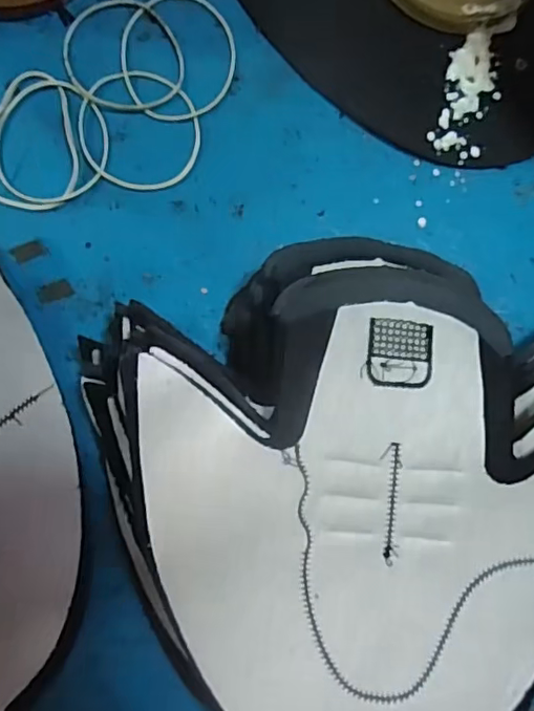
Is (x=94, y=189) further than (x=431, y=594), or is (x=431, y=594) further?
(x=94, y=189)

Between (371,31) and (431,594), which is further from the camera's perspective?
(371,31)

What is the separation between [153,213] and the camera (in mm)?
264

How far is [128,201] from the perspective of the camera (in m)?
0.26

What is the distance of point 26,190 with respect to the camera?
10.17 inches

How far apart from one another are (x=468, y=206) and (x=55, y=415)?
20.8 cm

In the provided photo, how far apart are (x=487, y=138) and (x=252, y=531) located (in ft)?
0.69

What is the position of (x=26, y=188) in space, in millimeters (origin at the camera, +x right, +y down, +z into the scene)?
(-104, -72, 259)

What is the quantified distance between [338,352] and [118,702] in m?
0.17

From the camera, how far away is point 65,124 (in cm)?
26.4

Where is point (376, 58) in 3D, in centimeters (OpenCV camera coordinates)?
(5.1, -14.0, 28.3)

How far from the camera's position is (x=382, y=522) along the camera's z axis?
0.716ft

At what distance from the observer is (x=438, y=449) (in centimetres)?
22.1

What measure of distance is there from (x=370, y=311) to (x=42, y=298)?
0.14m

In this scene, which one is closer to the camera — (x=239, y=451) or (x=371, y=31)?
(x=239, y=451)

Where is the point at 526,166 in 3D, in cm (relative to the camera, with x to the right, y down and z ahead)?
(12.3, -9.0, 28.4)

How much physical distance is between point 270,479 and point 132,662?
0.10 m

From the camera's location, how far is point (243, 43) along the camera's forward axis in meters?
0.28

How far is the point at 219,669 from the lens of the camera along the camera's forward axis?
0.21 metres

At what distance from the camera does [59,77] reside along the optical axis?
0.27m

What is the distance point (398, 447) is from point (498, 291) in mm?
103
